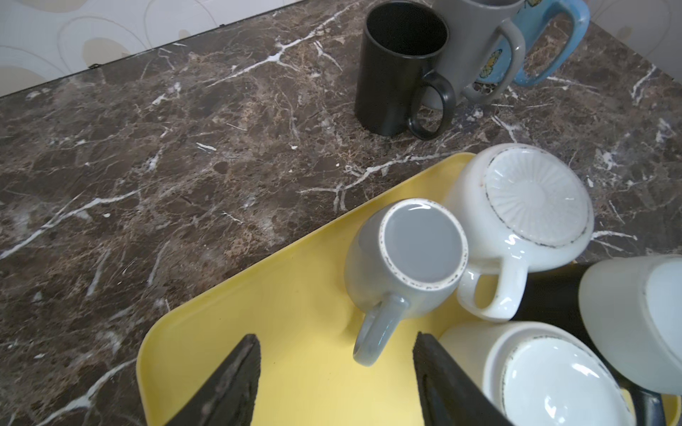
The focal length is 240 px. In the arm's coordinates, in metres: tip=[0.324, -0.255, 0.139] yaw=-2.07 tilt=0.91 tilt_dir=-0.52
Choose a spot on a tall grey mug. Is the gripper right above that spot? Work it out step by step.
Tall grey mug: at (408, 252)
Spot straight below the gripper: (332, 342)
Offset right in the picture: about 0.042 m
Offset up in the picture: about 0.046 m
Picture right, in the arm's axes = (cos(yaw), sin(yaw)) = (cos(-2.07), sin(-2.07)) = (-0.479, -0.878)
Picture up, in the arm's axes = (-sin(yaw), cos(yaw)) = (0.878, -0.479)
Move = offset right * picture right + offset up * picture up = 0.042 * (-0.479, -0.878) + 0.046 * (0.878, -0.479) = (0.020, -0.059) m
Goal = tip + move = (0.324, -0.255) + (0.020, -0.059) = (0.344, -0.314) m
Length of the move = sqrt(0.020^2 + (-0.059)^2) = 0.062 m
Lined up (within 0.02 m)? 0.062 >= 0.02, so no
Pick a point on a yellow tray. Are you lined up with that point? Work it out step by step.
Yellow tray: at (285, 300)
Spot straight below the gripper: (332, 342)
Offset right in the picture: about -0.044 m
Offset up in the picture: about 0.033 m
Picture right, in the arm's axes = (cos(yaw), sin(yaw)) = (cos(-2.07), sin(-2.07)) = (-0.479, -0.878)
Picture up, in the arm's axes = (-sin(yaw), cos(yaw)) = (0.878, -0.479)
Move = offset right * picture right + offset up * picture up = -0.044 * (-0.479, -0.878) + 0.033 * (0.878, -0.479) = (0.050, 0.023) m
Goal = tip + move = (0.324, -0.255) + (0.050, 0.023) = (0.374, -0.232) m
Length of the move = sqrt(0.050^2 + 0.023^2) = 0.055 m
Lined up (within 0.02 m)? 0.055 >= 0.02, so no
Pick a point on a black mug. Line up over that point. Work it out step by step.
Black mug: at (406, 34)
Spot straight below the gripper: (332, 342)
Offset right in the picture: about 0.080 m
Offset up in the picture: about 0.284 m
Picture right, in the arm's axes = (cos(yaw), sin(yaw)) = (cos(-2.07), sin(-2.07)) = (-0.479, -0.878)
Picture up, in the arm's axes = (-sin(yaw), cos(yaw)) = (0.878, -0.479)
Move = offset right * picture right + offset up * picture up = 0.080 * (-0.479, -0.878) + 0.284 * (0.878, -0.479) = (0.211, -0.206) m
Goal = tip + move = (0.324, -0.255) + (0.211, -0.206) = (0.535, -0.461) m
Length of the move = sqrt(0.211^2 + (-0.206)^2) = 0.295 m
Lined up already (within 0.02 m)? 0.295 >= 0.02, so no
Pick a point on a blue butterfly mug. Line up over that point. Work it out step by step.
Blue butterfly mug: at (501, 58)
Spot straight below the gripper: (332, 342)
Offset right in the picture: about 0.210 m
Offset up in the picture: about 0.296 m
Picture right, in the arm's axes = (cos(yaw), sin(yaw)) = (cos(-2.07), sin(-2.07)) = (-0.479, -0.878)
Picture up, in the arm's axes = (-sin(yaw), cos(yaw)) = (0.878, -0.479)
Move = offset right * picture right + offset up * picture up = 0.210 * (-0.479, -0.878) + 0.296 * (0.878, -0.479) = (0.159, -0.326) m
Goal = tip + move = (0.324, -0.255) + (0.159, -0.326) = (0.483, -0.581) m
Length of the move = sqrt(0.159^2 + (-0.326)^2) = 0.363 m
Lined up already (within 0.02 m)? 0.363 >= 0.02, so no
